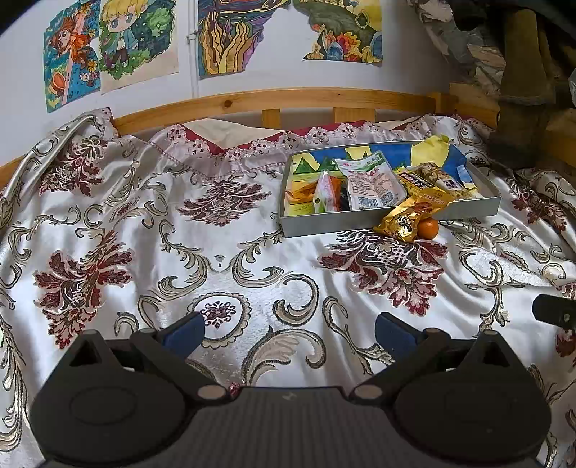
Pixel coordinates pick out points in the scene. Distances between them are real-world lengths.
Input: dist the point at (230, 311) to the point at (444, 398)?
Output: 20.6 cm
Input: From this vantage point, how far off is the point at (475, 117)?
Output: 52.1 cm
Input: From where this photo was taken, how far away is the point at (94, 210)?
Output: 38.9 cm
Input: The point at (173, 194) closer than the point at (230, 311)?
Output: no
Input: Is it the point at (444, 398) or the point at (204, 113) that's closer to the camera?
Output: the point at (444, 398)
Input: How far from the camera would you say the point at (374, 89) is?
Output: 60.2 cm
